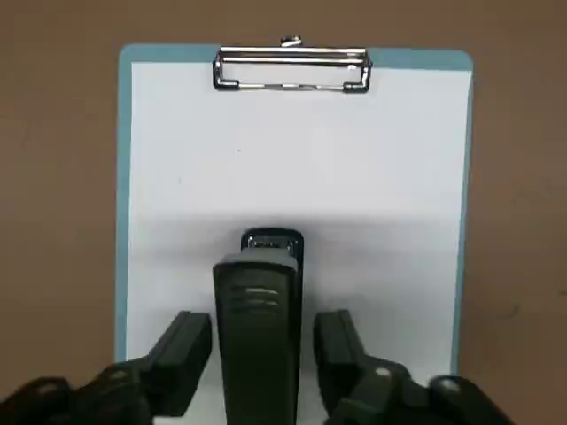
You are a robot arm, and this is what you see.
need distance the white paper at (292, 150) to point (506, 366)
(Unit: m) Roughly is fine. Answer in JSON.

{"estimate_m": 0.19}

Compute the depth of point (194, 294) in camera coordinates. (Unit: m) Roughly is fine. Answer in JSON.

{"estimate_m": 0.22}

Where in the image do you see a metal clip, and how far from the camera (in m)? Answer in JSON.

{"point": [291, 70], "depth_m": 0.21}

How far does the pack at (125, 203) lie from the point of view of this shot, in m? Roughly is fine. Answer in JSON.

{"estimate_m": null}

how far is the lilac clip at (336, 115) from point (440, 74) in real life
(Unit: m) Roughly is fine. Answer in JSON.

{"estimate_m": null}

